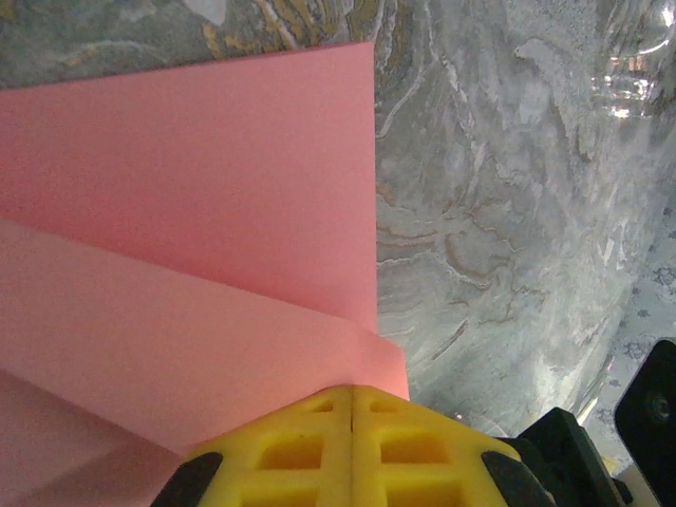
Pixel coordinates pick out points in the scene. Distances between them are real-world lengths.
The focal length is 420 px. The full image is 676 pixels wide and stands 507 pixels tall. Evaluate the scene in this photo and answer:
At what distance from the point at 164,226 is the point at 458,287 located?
0.377ft

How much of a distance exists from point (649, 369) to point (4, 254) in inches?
6.26

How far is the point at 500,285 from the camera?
7.11 inches

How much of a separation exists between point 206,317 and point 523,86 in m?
0.128

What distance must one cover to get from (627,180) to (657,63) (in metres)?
0.079

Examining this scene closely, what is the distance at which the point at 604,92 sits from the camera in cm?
19.7

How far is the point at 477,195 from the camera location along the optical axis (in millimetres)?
139

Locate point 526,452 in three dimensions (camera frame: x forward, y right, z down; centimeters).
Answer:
(14.9, 6.6, 7.2)

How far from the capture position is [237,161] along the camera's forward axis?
6.7 centimetres

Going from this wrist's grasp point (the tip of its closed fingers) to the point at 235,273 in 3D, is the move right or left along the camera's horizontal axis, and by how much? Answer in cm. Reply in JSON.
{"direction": "left", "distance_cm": 2.0}

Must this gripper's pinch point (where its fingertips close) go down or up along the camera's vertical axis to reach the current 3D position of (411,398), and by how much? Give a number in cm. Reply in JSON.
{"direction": "down", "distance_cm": 1.9}

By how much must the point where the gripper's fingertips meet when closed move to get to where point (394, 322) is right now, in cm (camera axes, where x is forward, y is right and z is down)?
(3.5, 1.4, -1.4)

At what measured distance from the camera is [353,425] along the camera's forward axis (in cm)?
7.2

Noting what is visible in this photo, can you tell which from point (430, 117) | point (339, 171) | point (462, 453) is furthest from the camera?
point (430, 117)

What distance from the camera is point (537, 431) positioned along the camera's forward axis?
170 millimetres

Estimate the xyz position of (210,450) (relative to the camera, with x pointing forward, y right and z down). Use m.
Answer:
(0.065, -0.021, 0.031)

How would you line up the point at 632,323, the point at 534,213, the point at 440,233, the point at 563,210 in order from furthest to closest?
1. the point at 632,323
2. the point at 563,210
3. the point at 534,213
4. the point at 440,233

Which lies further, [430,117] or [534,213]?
[534,213]

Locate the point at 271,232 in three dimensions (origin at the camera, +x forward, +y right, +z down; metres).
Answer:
(0.077, -0.013, -0.004)

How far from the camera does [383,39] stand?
0.285 ft

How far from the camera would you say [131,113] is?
0.055 metres

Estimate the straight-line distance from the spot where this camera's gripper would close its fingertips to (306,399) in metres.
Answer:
0.015

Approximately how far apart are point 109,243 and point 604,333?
20.95 inches

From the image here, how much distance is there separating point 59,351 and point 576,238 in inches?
10.34

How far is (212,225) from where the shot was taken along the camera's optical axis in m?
0.068

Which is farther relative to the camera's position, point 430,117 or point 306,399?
point 430,117

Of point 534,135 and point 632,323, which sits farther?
point 632,323
